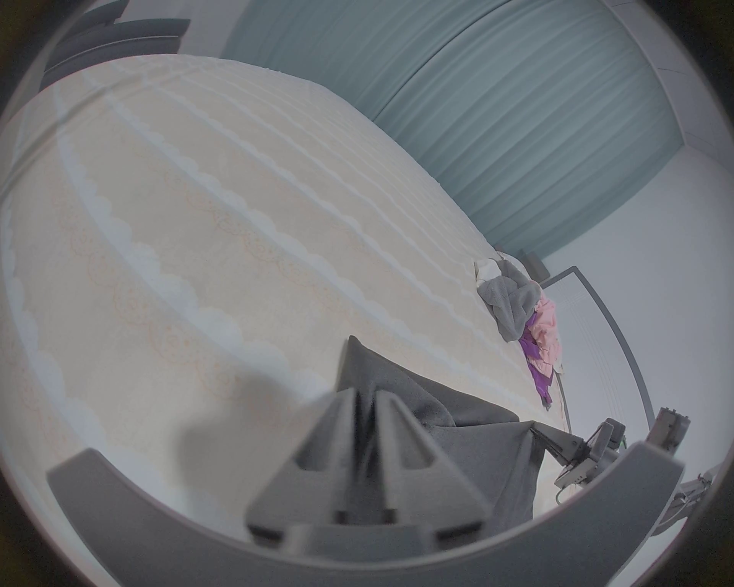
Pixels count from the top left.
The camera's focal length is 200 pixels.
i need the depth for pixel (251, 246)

4.6 in

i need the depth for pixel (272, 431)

3.0 in

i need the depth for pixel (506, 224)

50.8 in

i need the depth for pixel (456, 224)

24.0 in

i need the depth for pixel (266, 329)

3.9 in

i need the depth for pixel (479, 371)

8.9 in

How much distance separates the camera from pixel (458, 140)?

40.4 in

